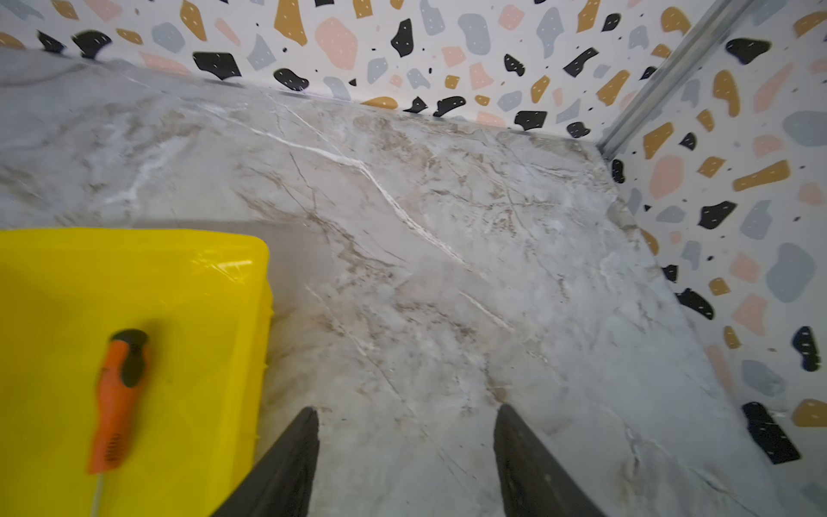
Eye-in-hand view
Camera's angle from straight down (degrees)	34
